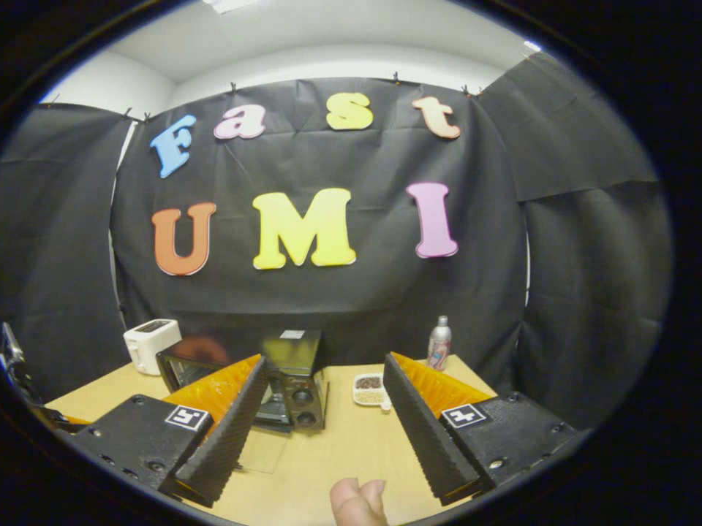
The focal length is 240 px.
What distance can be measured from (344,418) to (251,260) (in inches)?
25.05

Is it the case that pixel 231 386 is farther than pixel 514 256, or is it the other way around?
pixel 514 256

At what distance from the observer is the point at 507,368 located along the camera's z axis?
83.8cm

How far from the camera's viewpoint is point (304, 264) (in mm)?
784

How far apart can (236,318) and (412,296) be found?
25.14 inches

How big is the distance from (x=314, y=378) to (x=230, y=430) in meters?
0.333

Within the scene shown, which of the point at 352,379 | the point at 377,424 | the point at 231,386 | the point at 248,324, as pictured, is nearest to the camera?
the point at 231,386

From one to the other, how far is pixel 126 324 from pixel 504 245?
1817mm

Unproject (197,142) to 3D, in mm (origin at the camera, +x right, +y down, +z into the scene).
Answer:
(-622, -591, 713)

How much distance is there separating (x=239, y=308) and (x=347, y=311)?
1.265ft

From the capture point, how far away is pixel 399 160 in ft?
2.683

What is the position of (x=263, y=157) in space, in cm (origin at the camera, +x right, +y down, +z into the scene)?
(-32.4, -46.9, 77.9)

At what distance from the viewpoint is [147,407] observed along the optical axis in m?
0.048

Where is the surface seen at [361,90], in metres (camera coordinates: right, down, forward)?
(0.086, -0.906, 0.817)

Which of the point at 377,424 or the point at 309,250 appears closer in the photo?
the point at 377,424

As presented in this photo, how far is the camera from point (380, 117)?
2.690ft

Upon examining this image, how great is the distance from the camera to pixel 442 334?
648 millimetres

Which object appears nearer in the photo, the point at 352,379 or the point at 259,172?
the point at 352,379

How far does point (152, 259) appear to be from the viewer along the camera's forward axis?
717mm

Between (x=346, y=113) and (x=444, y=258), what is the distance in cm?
78.0

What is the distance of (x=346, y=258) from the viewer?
0.802 metres

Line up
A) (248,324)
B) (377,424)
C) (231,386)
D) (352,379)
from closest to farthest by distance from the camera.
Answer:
(231,386) < (377,424) < (352,379) < (248,324)

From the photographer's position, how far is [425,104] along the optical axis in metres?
0.830
